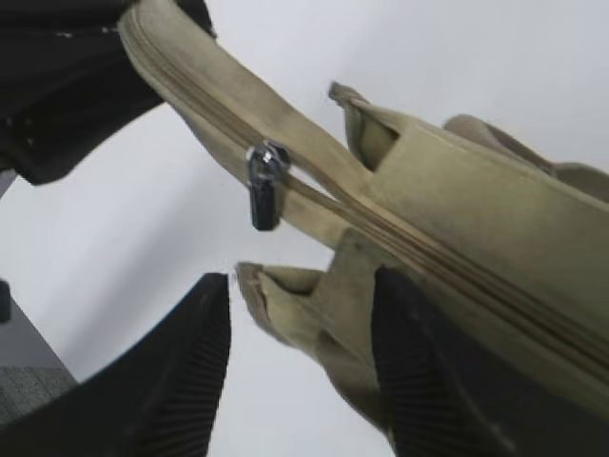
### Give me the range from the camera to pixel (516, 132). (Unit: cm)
Approximately 35.5 cm.

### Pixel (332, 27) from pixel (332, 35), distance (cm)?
0.9 cm

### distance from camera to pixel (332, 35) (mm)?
Estimated at 447 mm.

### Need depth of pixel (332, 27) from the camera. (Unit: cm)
Depth: 45.0 cm.

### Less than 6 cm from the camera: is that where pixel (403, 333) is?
no

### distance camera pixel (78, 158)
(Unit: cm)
Looks like 17.3 cm.

